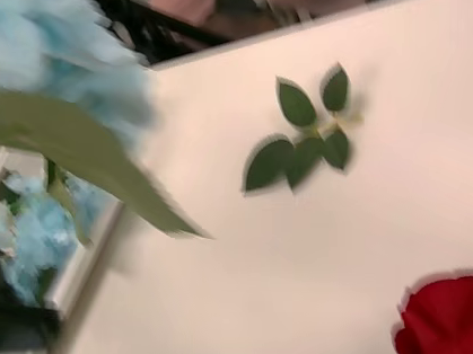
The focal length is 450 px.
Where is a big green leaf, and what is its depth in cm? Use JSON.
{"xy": [292, 100], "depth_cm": 44.4}
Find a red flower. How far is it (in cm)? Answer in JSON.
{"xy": [438, 326], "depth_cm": 22.9}
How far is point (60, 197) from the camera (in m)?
0.58
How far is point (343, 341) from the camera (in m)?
0.34
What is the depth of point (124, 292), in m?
0.56
